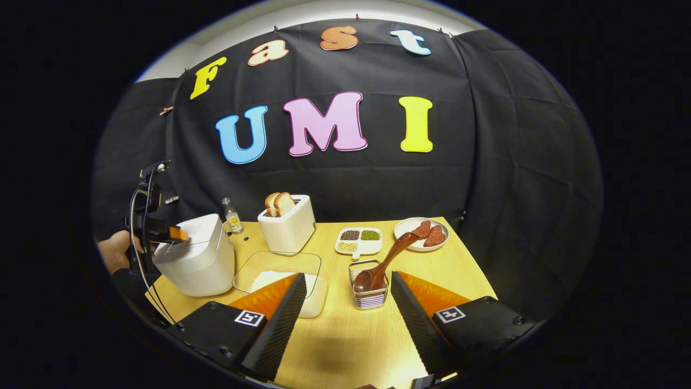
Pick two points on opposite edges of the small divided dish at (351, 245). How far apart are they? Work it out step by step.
Real size ≈ 15.8 cm
Edge pixels: (335, 243), (381, 243)
Apparent size = 381 − 335 = 46 px
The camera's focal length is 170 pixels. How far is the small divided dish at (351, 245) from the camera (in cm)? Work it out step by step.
Depth = focal length × real size ÷ apparent size = 170 × 15.8 ÷ 46 = 58.4 cm
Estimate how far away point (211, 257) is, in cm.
31.0
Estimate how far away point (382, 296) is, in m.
0.30
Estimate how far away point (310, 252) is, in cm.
55.4
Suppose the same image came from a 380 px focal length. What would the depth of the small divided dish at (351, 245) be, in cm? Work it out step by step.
Depth = focal length × real size ÷ apparent size = 380 × 15.8 ÷ 46 = 130.5 cm
